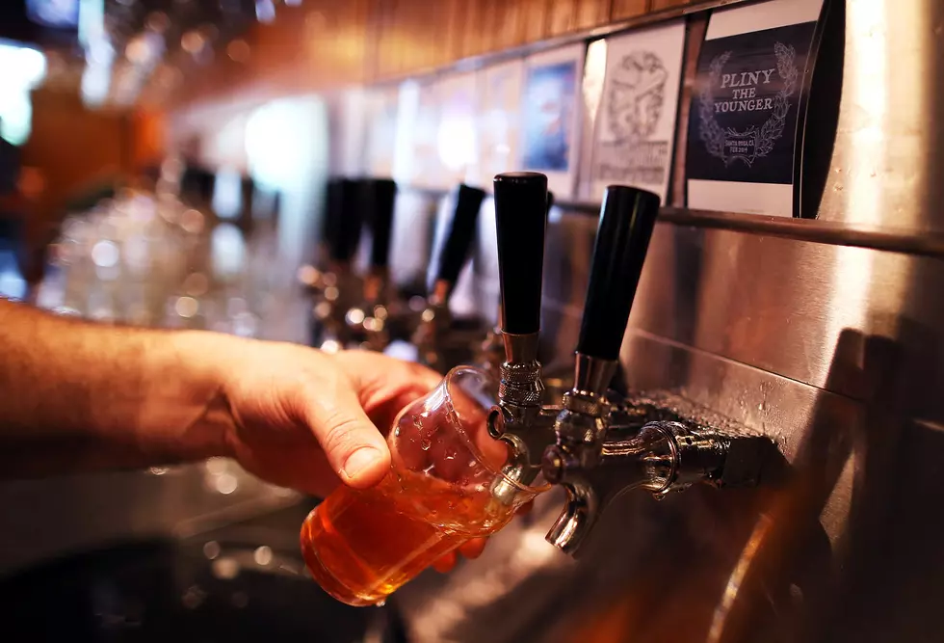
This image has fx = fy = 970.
- The glass beer mug at [417, 495] width in inches?
= 2.5
- ok so the black plastic handle cap at [616, 268] or the glass beer mug at [417, 495], which is the big one
= glass beer mug
- How long is the paper label on wall at [638, 111] in reality in inches?
= 3.7
